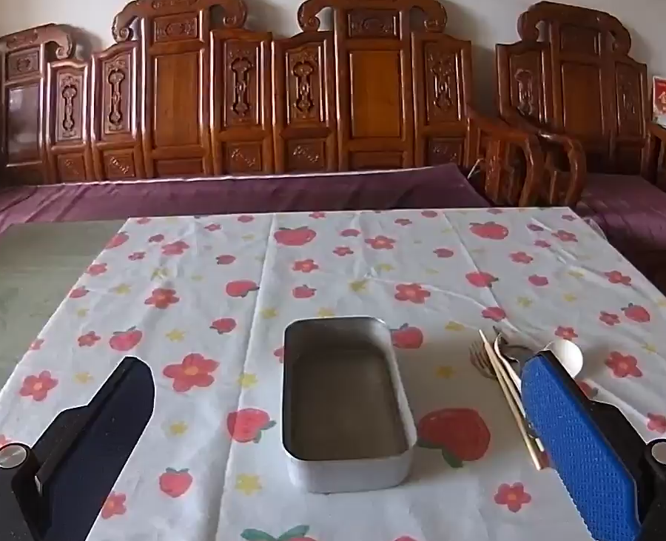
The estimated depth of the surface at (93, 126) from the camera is 148 cm.
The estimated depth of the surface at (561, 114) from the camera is 147 cm.
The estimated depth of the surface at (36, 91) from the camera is 143 cm.
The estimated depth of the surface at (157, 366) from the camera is 54 cm.
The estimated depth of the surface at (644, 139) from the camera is 146 cm.
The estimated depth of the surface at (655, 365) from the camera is 50 cm.
